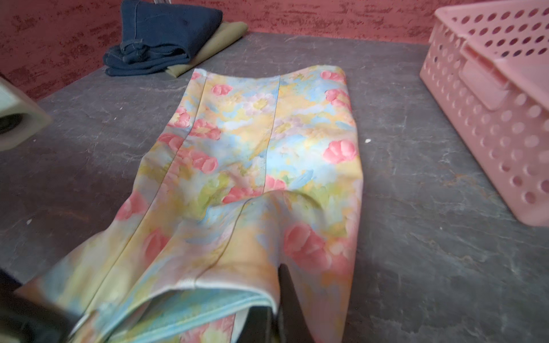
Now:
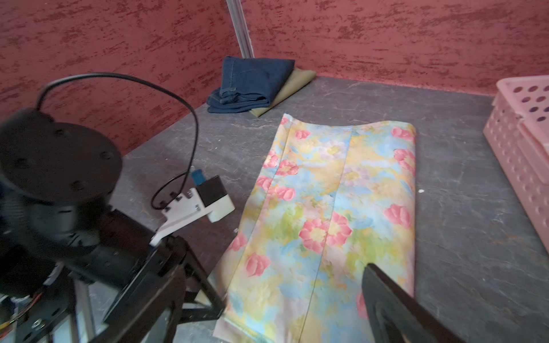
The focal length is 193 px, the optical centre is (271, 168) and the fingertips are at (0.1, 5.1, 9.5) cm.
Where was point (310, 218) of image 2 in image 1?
[238, 186]
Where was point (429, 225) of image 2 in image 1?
[379, 178]
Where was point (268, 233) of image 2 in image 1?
[178, 208]
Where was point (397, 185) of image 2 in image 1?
[333, 127]
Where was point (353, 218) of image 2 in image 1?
[291, 179]
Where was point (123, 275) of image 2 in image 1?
out of view
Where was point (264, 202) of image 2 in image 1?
[171, 165]
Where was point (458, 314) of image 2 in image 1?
[421, 277]
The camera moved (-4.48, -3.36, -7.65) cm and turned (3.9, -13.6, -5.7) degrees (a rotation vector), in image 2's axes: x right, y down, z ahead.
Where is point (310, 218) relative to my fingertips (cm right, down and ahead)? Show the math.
In image 1: (238, 186)
Lens distortion: small
Without the rotation = (238, 186) rotated by (-3.9, 13.6, 5.7) degrees = (282, 198)
Parallax in x = 282 - 310 = -28 px
Pixels from centre = 282 - 271 = 11 px
Depth = (focal length * move right - pixels from centre * move ahead) / parallax = (193 * (-4.48) - 11 * (-7.65)) / (-28) = (-864.64 - (-84.15)) / (-28) = -780.49 / (-28) = 27.9 cm
Right of the camera ≈ 5.7 cm
Down from the camera ≈ 6.9 cm
From the fingertips = (right, down, depth) - fingertips = (5.7, 6.9, 27.9) - (0.1, 5.1, 9.5) = (5.6, 1.8, 18.4) cm
Between the fingers? no
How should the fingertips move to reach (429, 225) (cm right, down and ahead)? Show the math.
In image 1: (379, 178)
Lens distortion: small
Without the rotation = (379, 178) rotated by (-3.9, 13.6, 5.7) degrees = (449, 210)
Parallax in x = 449 - 429 = 20 px
Pixels from centre = 449 - 271 = 178 px
Depth = (focal length * move right - pixels from centre * move ahead) / parallax = (193 * (-4.48) - 178 * (-7.65)) / 20 = (-864.64 - (-1361.7)) / 20 = 497.06 / 20 = 24.9 cm
Right of the camera ≈ 20.5 cm
Down from the camera ≈ 7.0 cm
From the fingertips = (right, down, depth) - fingertips = (20.5, 7.0, 24.9) - (0.1, 5.1, 9.5) = (20.4, 1.9, 15.4) cm
Between the fingers? no
